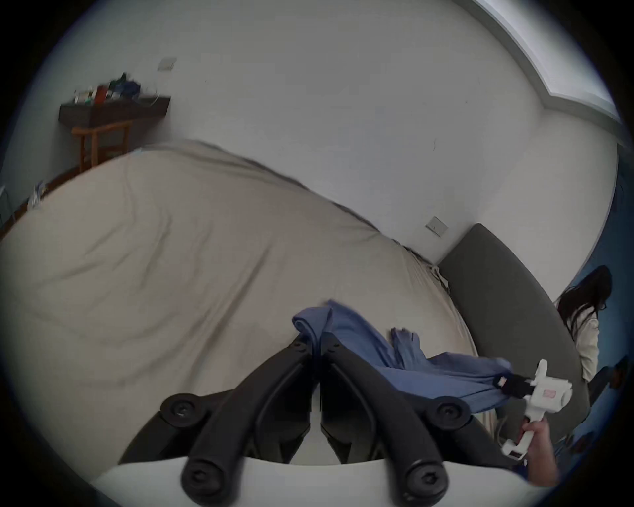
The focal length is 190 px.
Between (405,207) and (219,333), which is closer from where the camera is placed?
(219,333)

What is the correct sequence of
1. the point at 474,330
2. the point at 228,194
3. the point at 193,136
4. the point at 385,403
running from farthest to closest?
the point at 193,136 → the point at 474,330 → the point at 228,194 → the point at 385,403

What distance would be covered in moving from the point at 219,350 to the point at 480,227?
1546mm

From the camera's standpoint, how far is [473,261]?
3.190 ft

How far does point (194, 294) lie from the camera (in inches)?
12.06

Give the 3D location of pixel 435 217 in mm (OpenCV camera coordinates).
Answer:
(797, -251, 1089)

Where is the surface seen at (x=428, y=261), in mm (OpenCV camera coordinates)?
(849, 58, 1271)

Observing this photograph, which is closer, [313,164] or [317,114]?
[317,114]

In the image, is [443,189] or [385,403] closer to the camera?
[385,403]

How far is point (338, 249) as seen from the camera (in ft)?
2.328

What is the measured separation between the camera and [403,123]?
78.7 centimetres

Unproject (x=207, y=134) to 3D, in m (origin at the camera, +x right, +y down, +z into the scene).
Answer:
(-0.666, -0.733, 0.865)

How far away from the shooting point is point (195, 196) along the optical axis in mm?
508

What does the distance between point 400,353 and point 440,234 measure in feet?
3.507

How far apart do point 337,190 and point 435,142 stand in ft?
2.201

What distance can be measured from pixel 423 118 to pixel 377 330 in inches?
42.75

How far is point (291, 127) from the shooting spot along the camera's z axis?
2.817 ft

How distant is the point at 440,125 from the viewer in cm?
75.0

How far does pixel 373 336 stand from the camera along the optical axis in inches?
17.36

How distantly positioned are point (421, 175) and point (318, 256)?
85.1 cm

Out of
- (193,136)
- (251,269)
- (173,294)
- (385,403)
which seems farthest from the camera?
(193,136)

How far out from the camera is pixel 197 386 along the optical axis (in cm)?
19.9

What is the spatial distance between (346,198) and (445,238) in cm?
80.5
